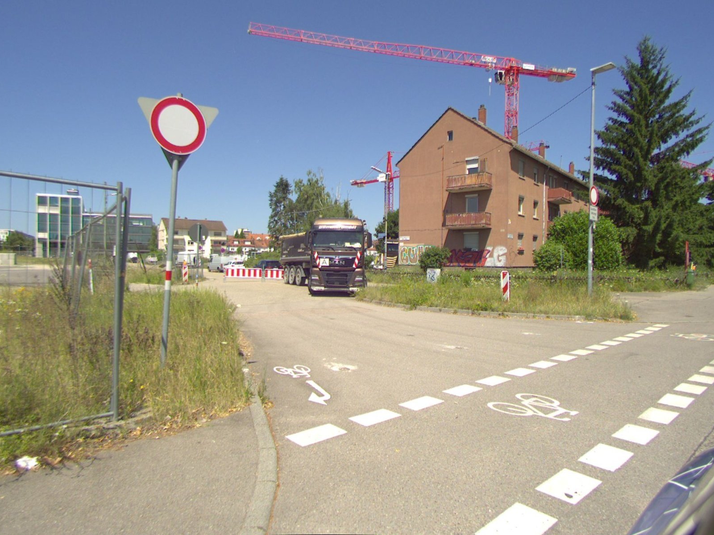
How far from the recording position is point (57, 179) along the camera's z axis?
10.3ft

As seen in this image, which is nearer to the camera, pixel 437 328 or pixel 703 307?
pixel 437 328

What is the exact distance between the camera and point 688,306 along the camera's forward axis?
14.4 metres

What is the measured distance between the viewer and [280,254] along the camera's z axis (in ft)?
94.5

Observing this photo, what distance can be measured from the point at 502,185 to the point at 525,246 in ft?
18.2

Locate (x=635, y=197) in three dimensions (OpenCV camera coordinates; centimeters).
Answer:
(2140, -520, 3570)

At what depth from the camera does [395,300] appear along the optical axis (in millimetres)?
15371

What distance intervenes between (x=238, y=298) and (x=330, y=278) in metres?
3.93

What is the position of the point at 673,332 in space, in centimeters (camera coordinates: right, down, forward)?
(693, 137, 1028)

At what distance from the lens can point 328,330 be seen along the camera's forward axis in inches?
391

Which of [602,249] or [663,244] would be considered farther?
[663,244]

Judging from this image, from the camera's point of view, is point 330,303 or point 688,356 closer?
point 688,356

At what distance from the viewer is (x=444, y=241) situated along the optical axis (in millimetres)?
35431

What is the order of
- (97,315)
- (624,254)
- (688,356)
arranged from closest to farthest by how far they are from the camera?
(97,315), (688,356), (624,254)

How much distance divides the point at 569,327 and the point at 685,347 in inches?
107

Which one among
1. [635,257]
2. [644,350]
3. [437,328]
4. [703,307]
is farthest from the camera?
[635,257]

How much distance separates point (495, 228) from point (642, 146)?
41.7 ft

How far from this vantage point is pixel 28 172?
3027 mm

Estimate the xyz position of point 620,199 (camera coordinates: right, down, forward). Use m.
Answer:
(19.01, -4.74, 33.40)

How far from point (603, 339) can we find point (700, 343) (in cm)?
160

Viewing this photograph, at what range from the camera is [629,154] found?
37.0 meters

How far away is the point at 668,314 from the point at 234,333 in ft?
38.9

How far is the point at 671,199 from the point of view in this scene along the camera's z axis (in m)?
35.0
